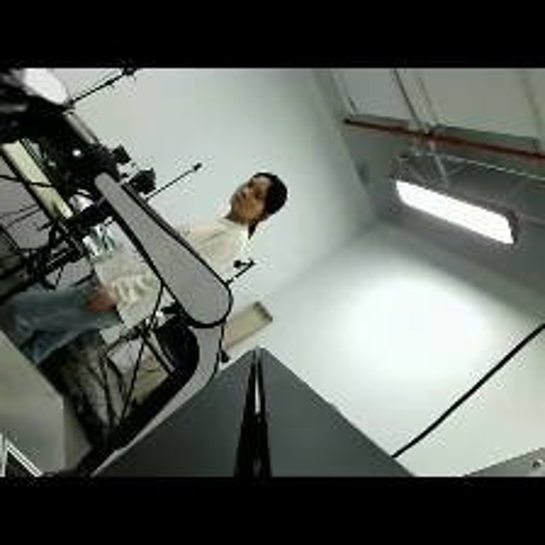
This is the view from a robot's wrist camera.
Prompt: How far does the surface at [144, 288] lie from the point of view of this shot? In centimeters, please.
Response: About 221.4 cm.

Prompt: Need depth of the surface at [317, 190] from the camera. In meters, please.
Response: About 5.412 m.

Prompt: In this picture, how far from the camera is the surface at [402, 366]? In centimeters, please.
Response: About 404.0 cm.

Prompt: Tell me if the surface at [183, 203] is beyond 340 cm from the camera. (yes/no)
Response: Yes.

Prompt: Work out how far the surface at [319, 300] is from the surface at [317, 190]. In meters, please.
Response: About 1.065 m.

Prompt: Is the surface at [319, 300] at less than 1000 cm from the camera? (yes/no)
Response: Yes.

